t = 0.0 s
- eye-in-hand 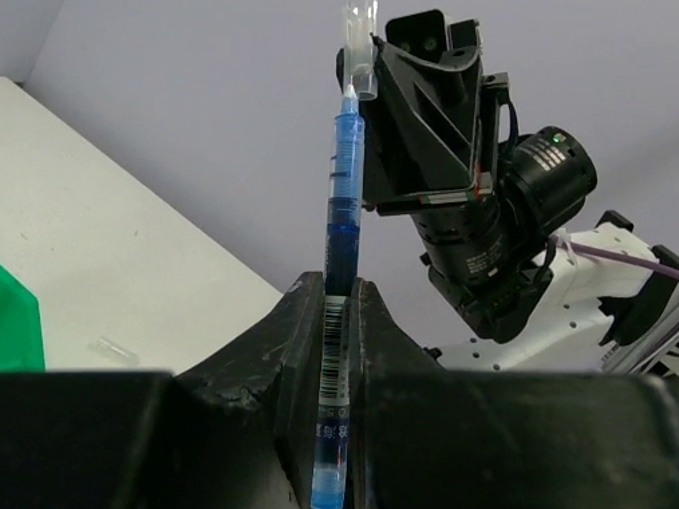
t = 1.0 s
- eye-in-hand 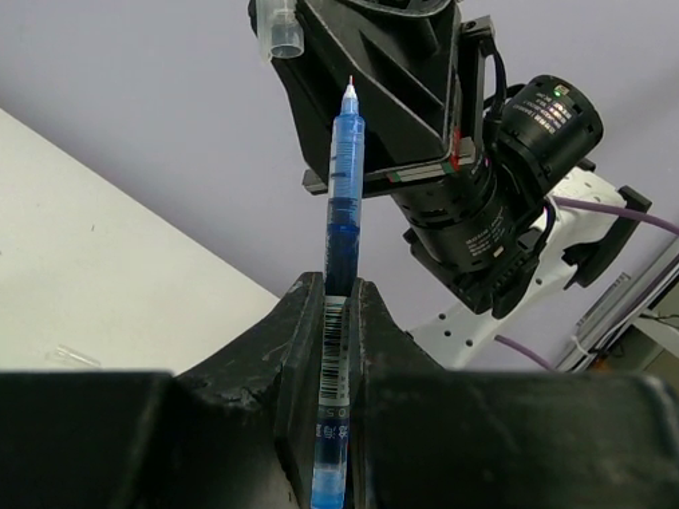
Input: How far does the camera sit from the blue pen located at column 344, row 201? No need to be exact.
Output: ~0.15 m
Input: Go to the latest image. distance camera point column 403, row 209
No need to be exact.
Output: ~0.28 m
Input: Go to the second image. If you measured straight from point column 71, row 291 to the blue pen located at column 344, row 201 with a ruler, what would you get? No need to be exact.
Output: ~0.48 m
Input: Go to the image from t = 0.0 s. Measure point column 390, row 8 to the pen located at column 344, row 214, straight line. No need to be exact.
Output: ~0.65 m
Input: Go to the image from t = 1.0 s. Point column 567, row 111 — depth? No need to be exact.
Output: ~0.30 m
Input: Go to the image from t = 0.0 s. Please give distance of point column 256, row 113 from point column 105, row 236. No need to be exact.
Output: ~0.28 m
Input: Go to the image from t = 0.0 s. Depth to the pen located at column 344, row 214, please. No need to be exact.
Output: ~0.15 m
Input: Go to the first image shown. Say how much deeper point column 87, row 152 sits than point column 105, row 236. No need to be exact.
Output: ~0.15 m
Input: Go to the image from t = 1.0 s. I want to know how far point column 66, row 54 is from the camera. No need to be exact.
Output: ~0.77 m
